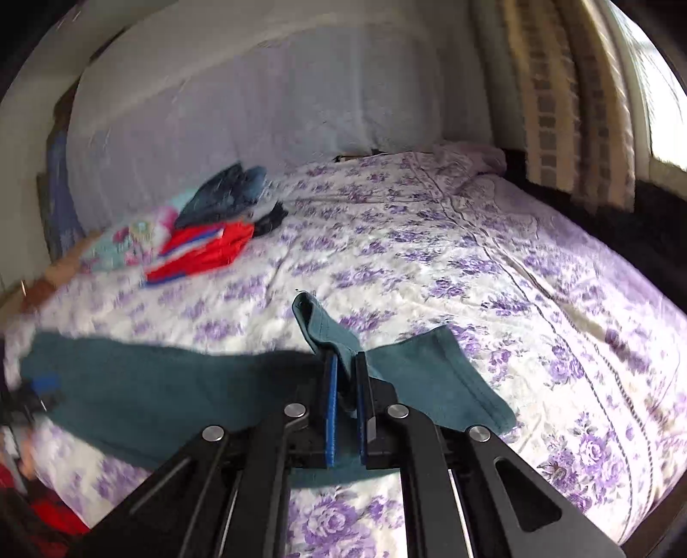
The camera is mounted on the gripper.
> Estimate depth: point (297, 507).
Estimated at 0.106 m.
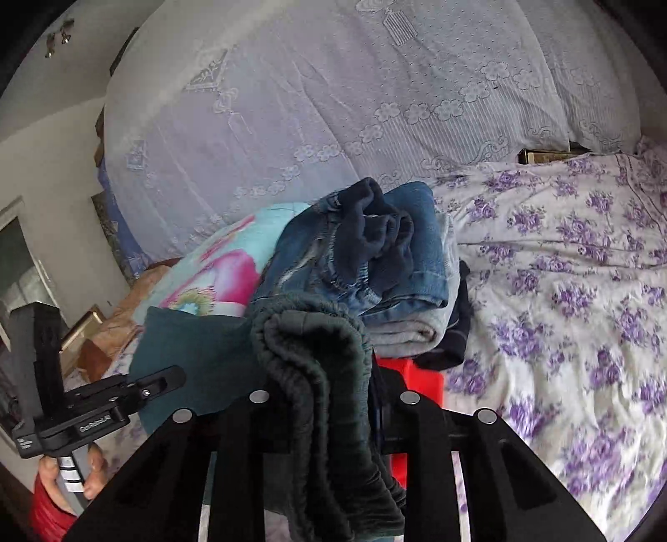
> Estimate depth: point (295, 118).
Estimated at 0.481 m.
